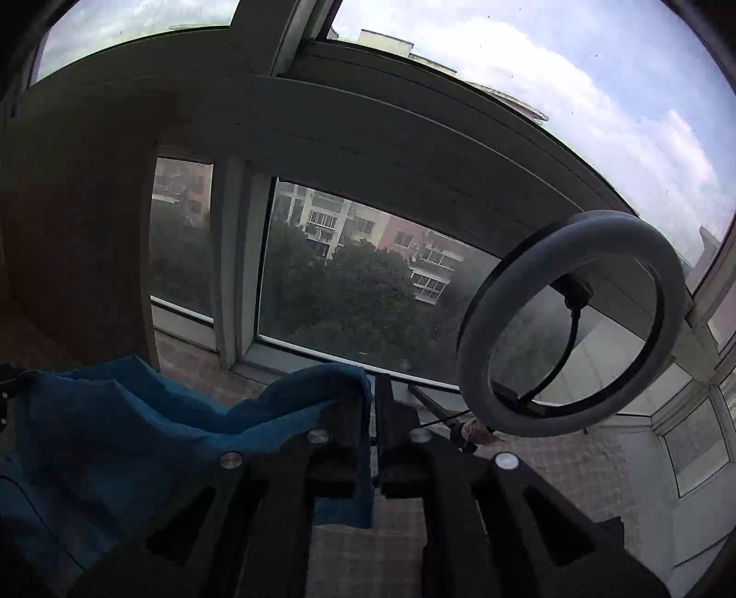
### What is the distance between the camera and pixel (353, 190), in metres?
0.187

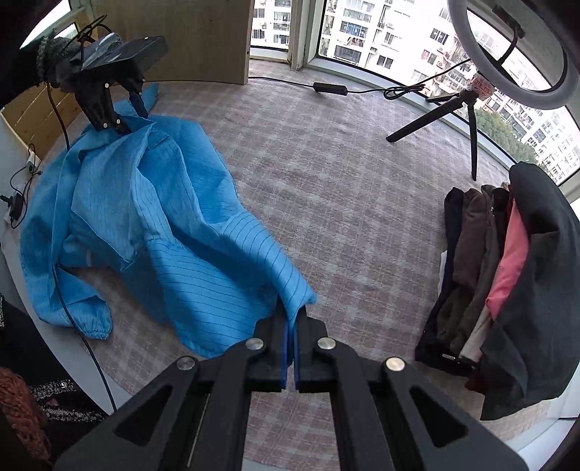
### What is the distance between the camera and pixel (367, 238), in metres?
0.262

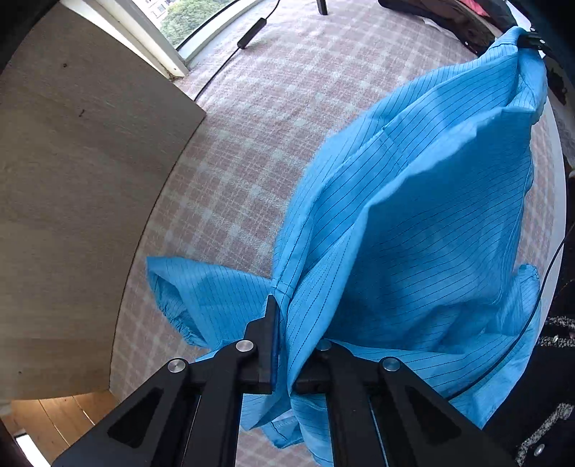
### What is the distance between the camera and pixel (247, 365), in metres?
0.068

